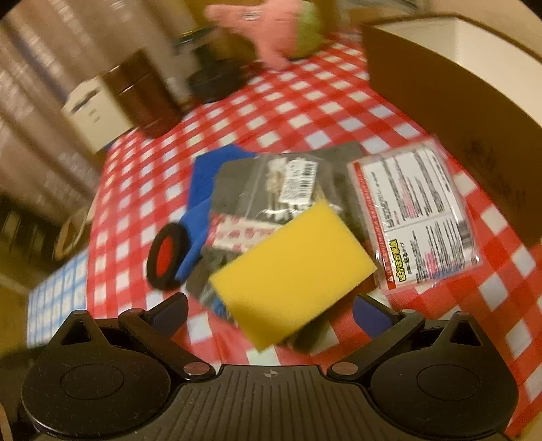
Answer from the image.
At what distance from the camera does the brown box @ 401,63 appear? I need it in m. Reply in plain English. As far as I can tell, the brown box @ 401,63 is 0.225 meters from the camera.
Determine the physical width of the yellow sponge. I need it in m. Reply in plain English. The real-world width of the yellow sponge is close to 0.067 meters.
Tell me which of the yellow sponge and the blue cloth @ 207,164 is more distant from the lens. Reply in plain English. For the yellow sponge versus the blue cloth @ 207,164, the deeper object is the blue cloth.
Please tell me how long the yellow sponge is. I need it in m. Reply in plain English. Measured end to end, the yellow sponge is approximately 0.107 meters.
